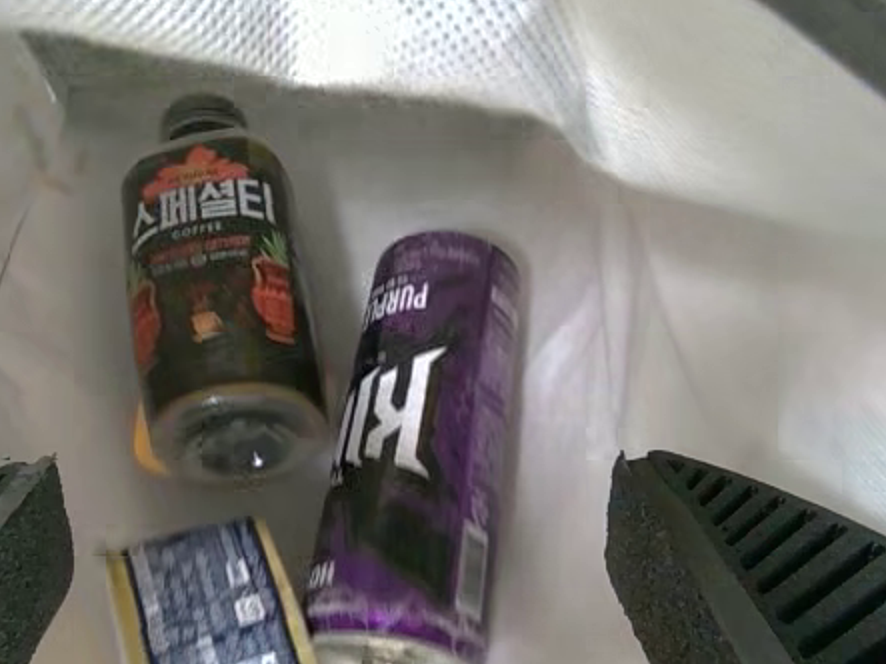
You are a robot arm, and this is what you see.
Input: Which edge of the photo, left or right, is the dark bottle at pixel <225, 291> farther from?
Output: Right
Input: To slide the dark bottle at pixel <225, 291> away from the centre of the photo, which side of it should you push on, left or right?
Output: Right
